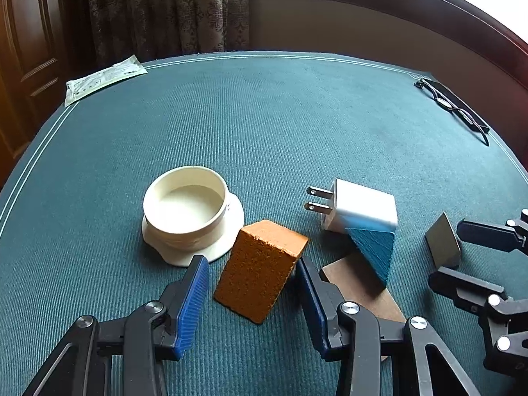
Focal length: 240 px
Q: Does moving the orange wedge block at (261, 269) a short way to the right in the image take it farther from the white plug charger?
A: No.
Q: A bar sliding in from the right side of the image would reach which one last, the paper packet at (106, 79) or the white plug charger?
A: The paper packet.
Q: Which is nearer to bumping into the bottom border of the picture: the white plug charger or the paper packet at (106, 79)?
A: The white plug charger.
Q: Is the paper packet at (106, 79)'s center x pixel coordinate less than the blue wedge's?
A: Yes.
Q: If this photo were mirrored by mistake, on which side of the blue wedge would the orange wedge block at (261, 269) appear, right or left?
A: Right.
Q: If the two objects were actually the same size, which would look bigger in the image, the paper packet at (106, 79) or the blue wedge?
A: The blue wedge.
